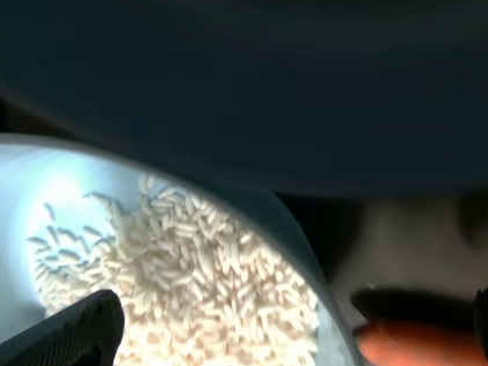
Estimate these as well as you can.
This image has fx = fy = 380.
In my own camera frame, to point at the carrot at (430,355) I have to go down.
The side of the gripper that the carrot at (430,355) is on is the right.
